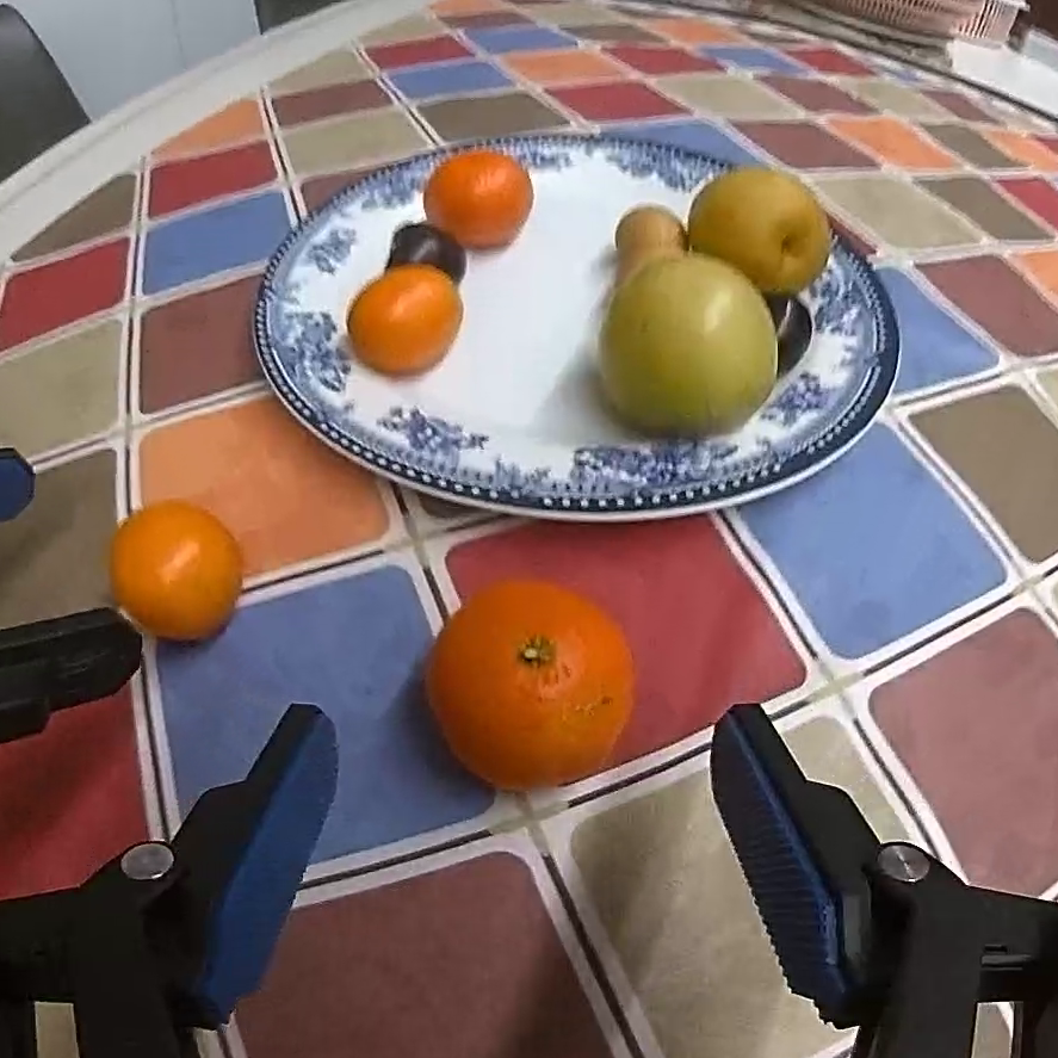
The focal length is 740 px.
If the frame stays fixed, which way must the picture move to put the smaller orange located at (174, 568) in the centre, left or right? Right
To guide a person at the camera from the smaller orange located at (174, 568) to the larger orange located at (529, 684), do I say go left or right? Right
